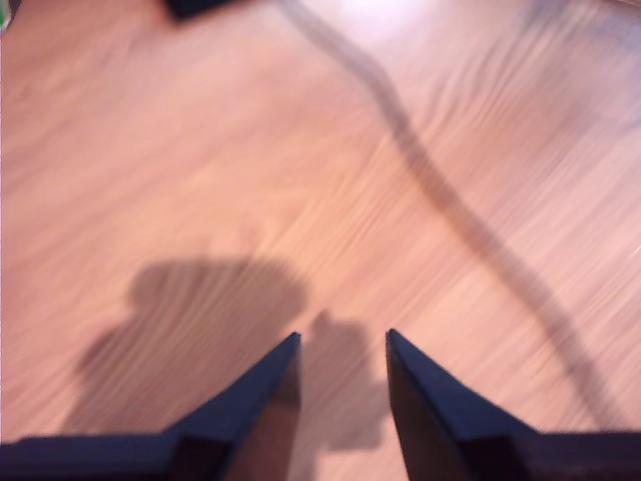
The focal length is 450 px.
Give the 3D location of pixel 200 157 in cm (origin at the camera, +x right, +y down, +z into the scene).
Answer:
(-8.9, -6.3, 30.9)

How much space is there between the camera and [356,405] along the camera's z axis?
0.26m

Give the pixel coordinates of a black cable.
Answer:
(471, 220)

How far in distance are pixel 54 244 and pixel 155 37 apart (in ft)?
0.60

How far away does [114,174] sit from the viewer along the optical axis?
0.959 feet

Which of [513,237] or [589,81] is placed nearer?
[513,237]

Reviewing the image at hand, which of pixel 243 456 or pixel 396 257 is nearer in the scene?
pixel 243 456

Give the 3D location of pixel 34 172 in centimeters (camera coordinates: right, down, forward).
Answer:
(-18.5, -4.8, 28.4)

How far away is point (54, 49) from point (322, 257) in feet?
0.82

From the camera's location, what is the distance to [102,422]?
22.9 cm

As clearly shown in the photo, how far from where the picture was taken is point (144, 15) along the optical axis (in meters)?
0.36

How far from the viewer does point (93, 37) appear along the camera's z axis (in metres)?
0.34

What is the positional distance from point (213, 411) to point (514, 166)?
329 mm

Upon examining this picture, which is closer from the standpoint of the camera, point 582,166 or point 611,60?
point 582,166

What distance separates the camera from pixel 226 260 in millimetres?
280

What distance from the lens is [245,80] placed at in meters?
0.35

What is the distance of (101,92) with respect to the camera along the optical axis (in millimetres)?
319

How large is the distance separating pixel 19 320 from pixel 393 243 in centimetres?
22.1
